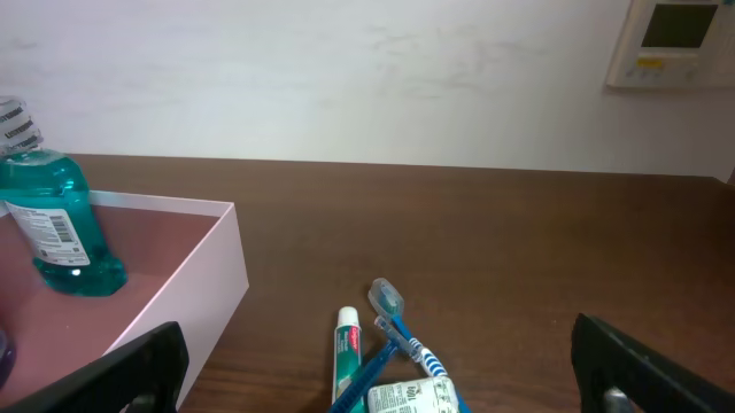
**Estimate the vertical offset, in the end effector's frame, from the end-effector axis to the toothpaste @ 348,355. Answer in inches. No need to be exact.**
down 5 inches

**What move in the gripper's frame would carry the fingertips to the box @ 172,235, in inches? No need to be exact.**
left 7 inches, down 4 inches and forward 9 inches

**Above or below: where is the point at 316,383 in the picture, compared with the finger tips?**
below

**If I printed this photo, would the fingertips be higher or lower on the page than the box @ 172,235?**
lower

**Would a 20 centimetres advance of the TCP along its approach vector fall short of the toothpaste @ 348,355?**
no

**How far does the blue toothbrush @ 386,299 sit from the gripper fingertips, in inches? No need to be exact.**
9 inches

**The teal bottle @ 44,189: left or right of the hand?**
left

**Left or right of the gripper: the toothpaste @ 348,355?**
left

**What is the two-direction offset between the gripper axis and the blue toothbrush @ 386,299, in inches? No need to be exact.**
right 1 inch / down 5 inches

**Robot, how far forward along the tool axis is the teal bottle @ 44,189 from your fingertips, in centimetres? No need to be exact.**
18 centimetres

